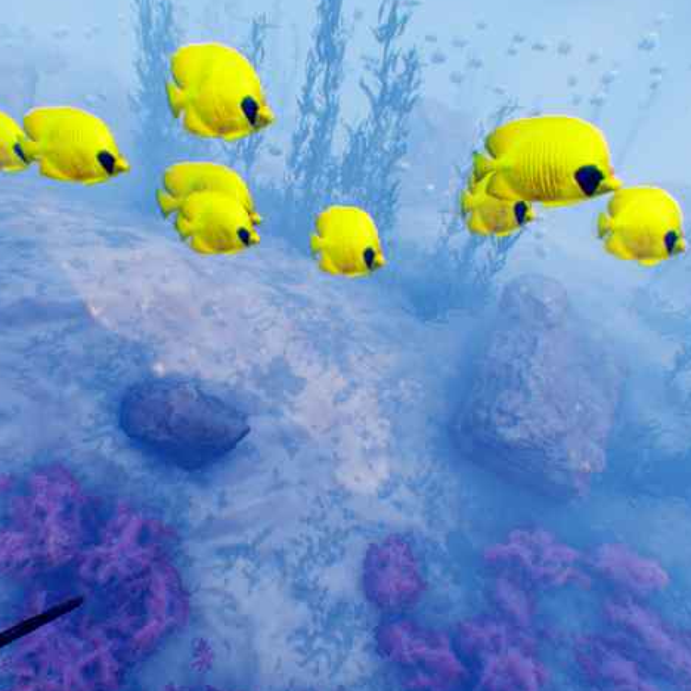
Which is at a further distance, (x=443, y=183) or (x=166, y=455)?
(x=443, y=183)

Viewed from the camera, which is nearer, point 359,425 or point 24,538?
point 24,538

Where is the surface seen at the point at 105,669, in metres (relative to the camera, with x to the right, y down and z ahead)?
(-3.40, 4.59, 6.11)

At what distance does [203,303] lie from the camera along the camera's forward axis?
11.0 m

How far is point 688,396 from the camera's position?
47.5 feet

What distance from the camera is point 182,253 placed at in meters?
12.1

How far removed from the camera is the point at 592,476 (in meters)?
12.0

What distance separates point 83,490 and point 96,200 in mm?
11127

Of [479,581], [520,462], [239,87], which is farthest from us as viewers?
[520,462]

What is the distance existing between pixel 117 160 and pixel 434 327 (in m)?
12.6

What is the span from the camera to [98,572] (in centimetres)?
692

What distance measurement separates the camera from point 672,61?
67.1 metres

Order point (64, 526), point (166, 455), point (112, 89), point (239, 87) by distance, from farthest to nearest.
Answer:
point (112, 89) → point (166, 455) → point (64, 526) → point (239, 87)

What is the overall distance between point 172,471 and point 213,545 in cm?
165

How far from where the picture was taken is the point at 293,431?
10.2 m

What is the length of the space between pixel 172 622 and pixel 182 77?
7616 mm

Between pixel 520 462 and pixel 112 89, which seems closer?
pixel 520 462

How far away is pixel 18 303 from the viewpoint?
9072mm

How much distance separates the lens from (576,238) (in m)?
28.0

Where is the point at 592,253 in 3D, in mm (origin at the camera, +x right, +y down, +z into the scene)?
(12642, -4652, 26016)

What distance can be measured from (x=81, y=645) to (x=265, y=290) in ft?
28.6

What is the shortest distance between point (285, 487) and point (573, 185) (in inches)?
313

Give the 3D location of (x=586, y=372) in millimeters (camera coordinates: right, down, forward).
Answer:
(6565, 808, 13574)
